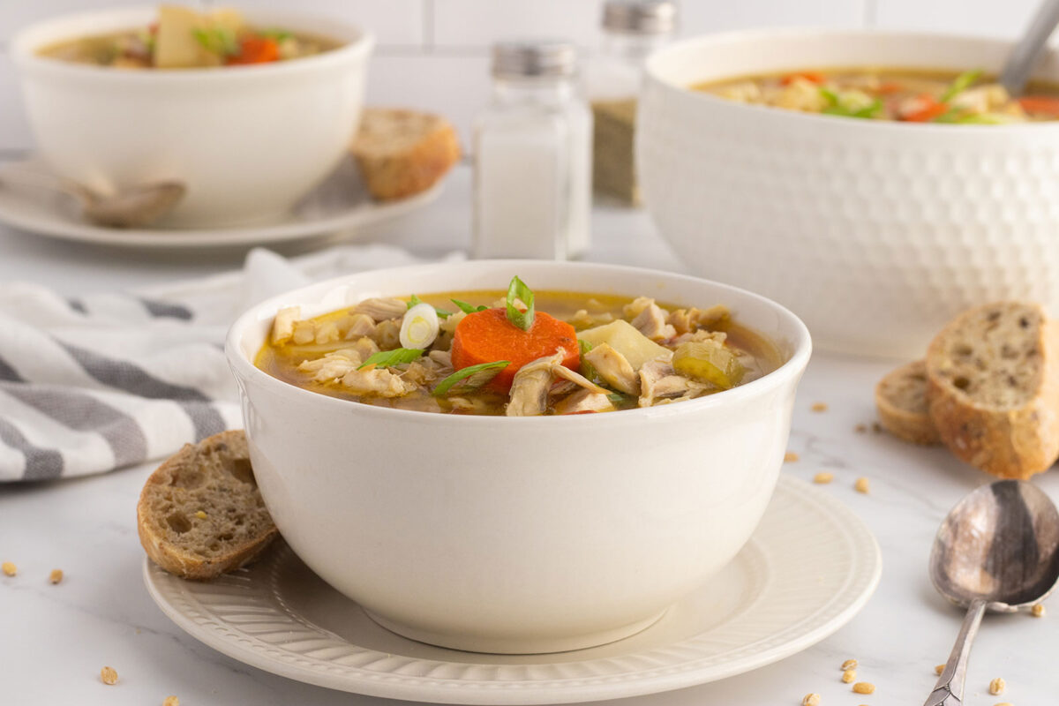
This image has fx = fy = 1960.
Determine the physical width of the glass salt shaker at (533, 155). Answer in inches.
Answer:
2.0 in.
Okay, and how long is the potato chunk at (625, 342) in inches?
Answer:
0.9 in.
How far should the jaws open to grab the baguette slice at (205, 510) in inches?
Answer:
1.7 in.
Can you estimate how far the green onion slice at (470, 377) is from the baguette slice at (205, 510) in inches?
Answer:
4.0 in.
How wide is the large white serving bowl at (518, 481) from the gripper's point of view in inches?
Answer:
5.0 in.
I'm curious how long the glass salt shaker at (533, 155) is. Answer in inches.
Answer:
3.7 in.
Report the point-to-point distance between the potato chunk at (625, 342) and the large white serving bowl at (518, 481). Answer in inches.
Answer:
2.8 in.
